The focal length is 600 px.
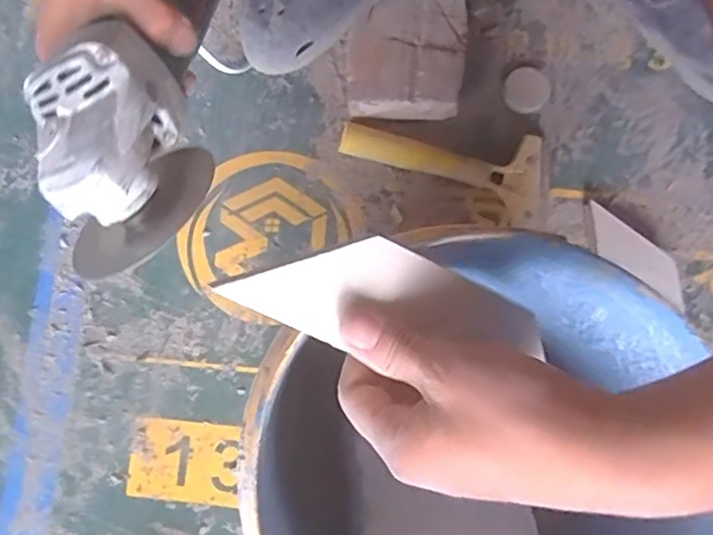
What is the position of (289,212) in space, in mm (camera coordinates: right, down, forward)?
(-65, -51, 552)

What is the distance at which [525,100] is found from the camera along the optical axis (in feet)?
1.918

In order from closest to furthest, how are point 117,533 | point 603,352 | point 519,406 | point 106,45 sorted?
1. point 519,406
2. point 106,45
3. point 603,352
4. point 117,533

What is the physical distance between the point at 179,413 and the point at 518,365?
34.6 centimetres

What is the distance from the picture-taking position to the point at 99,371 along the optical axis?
1.690 feet

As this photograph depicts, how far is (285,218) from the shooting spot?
55.0 centimetres

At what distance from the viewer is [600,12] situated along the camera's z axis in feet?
2.008

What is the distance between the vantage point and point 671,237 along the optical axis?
1.937 feet

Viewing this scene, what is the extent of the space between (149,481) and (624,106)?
544 millimetres

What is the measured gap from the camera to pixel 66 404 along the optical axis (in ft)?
1.664

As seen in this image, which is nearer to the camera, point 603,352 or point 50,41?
point 50,41

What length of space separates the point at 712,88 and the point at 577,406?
18.56 inches

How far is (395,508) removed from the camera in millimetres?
359

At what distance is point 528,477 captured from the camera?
255 mm

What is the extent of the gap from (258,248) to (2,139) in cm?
26.6

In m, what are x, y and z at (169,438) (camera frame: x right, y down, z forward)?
(-0.165, 0.148, 0.514)

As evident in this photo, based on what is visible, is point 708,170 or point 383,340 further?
point 708,170

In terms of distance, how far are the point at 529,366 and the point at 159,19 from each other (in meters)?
0.251

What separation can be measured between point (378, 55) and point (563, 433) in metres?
0.387

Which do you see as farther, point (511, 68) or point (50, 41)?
point (511, 68)

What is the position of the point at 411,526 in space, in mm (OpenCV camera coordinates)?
(27, 143, 354)

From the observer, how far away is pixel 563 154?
23.13 inches

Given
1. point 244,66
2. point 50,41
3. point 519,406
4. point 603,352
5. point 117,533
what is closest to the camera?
point 519,406
